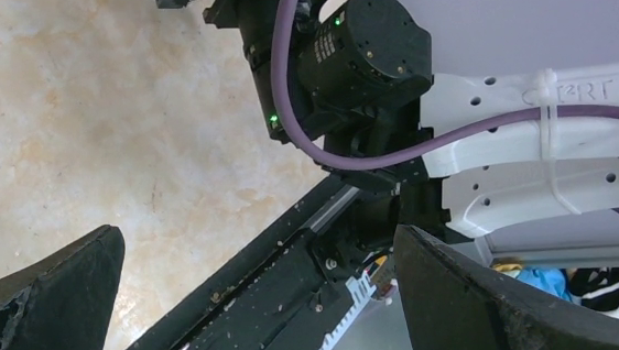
I want to know how far the surface at (284,81) is from the camera.
A: 18.3 centimetres
B: 11.4 centimetres
C: 29.4 centimetres
C
Tell me the distance from the viewpoint to the surface at (286,150).
A: 56.0 centimetres
B: 36.6 centimetres
C: 15.6 centimetres
D: 23.9 centimetres
A
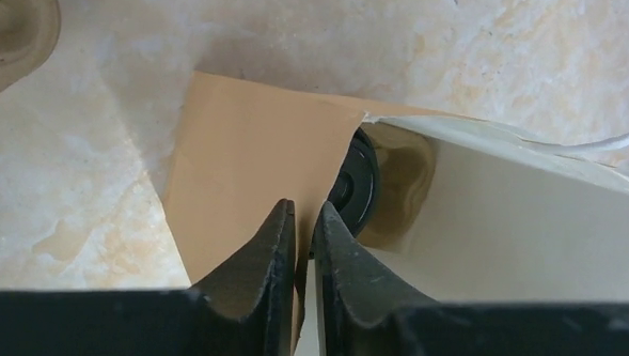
I want to know how far the surface at (125,144) is from the camera.
A: 18.5 centimetres
B: 35.0 centimetres
C: 9.8 centimetres
D: 5.2 centimetres
B
Tell me the distance from the viewpoint to the surface at (218,95).
A: 28.0 centimetres
B: 47.5 centimetres
C: 80.6 centimetres
A
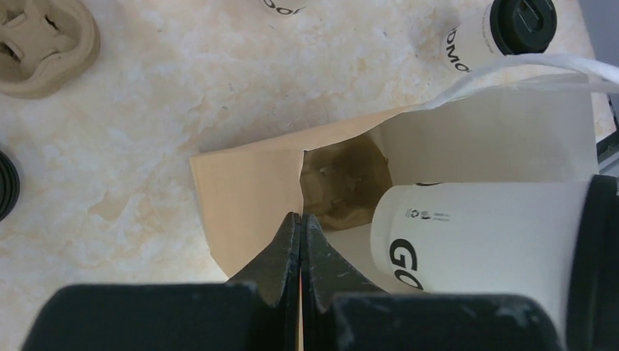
I want to know how far the surface at (136,77) is from the camera.
A: 13.7 centimetres
B: 38.5 centimetres
C: 23.0 centimetres
D: 64.5 centimetres
B
Tell me the distance from the viewpoint to the surface at (130,192).
A: 24.0 centimetres
B: 15.0 centimetres
C: 38.4 centimetres
C
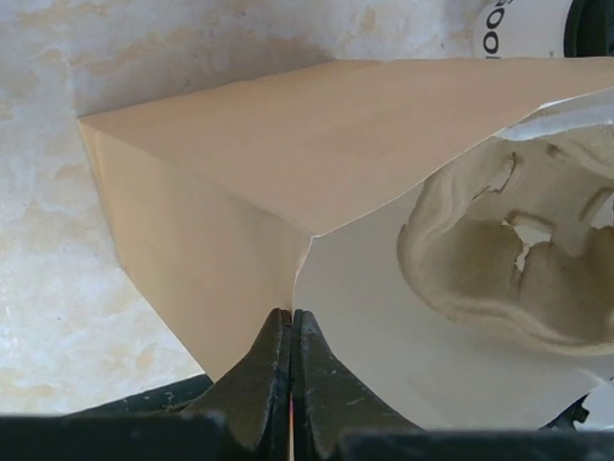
I want to know how far the surface at (203,175) is from the camera.
A: 11.0 centimetres
B: 28.6 centimetres
C: 17.8 centimetres
D: 46.1 centimetres
C
Tell me the distance from the viewpoint to the surface at (540,110).
A: 36.7 centimetres
B: 18.1 centimetres
B
